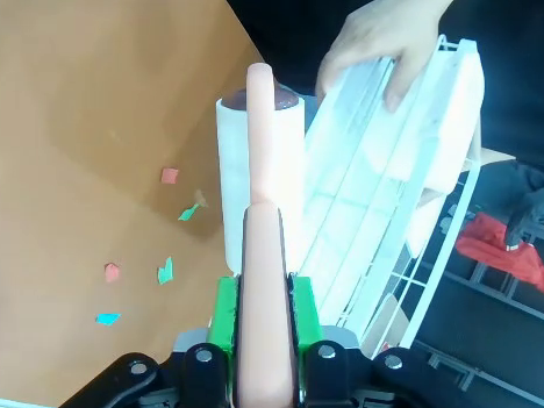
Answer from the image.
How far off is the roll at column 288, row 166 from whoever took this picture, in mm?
The distance from the camera to the roll at column 288, row 166 is 204 millimetres.
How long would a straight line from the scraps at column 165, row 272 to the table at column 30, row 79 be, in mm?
The distance from the scraps at column 165, row 272 to the table at column 30, row 79 is 338 millimetres.
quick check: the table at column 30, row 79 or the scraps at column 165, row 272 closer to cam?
Of the table at column 30, row 79 and the scraps at column 165, row 272, the one in front from the camera's view is the table.
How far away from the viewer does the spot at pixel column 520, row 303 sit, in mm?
The estimated depth of the spot at pixel column 520, row 303 from the camera is 4081 millimetres.
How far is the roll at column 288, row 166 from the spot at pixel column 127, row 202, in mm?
In the real scene, the roll at column 288, row 166 and the spot at pixel column 127, row 202 are separated by 349 millimetres, point to point.
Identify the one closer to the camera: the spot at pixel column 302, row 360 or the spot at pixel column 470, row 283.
Between the spot at pixel column 302, row 360 and the spot at pixel column 470, row 283, the one closer to the camera is the spot at pixel column 302, row 360.
